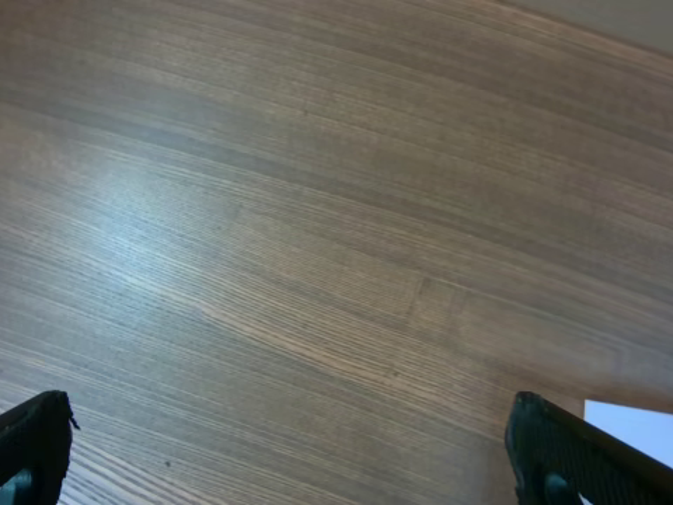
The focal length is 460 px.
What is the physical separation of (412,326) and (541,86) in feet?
0.847

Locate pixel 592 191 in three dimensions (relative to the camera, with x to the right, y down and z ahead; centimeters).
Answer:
(22.4, -5.4, 42.2)

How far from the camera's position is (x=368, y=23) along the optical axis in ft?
1.444

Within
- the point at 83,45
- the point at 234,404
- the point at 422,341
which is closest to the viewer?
the point at 234,404

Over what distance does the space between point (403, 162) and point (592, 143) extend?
6.88 inches

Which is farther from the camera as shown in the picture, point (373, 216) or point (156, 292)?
point (373, 216)

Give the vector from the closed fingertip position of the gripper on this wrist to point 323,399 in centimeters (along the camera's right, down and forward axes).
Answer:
(-0.1, 8.1, 26.4)

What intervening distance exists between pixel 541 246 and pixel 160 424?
0.347 meters

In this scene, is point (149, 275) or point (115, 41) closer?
point (149, 275)

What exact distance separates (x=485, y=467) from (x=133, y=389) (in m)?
0.281

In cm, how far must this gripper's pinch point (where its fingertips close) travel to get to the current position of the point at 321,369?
27.5

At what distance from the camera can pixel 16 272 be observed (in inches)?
13.95

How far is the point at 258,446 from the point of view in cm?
34.6

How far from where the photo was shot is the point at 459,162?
1.366 feet

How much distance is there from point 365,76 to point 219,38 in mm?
143

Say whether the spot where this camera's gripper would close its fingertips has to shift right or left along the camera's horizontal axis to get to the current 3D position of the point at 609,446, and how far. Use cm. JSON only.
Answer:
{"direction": "right", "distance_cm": 5.1}

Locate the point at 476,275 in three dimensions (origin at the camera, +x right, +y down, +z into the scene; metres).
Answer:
(0.116, 0.019, 0.394)

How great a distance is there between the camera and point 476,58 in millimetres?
442

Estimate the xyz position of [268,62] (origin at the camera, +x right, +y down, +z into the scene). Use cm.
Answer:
(-6.4, -17.8, 42.1)

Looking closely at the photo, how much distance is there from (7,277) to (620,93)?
0.571 m

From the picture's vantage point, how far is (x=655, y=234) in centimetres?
41.8

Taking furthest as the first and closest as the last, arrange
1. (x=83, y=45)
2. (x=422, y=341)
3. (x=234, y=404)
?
(x=83, y=45)
(x=422, y=341)
(x=234, y=404)

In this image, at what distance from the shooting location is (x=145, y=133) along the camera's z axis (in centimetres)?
39.3

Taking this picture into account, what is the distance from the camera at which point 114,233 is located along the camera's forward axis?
370mm

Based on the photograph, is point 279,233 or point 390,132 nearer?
point 279,233

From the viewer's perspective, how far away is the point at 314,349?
36.6 centimetres

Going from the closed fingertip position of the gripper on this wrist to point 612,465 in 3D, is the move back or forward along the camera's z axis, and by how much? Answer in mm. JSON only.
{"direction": "back", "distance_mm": 25}
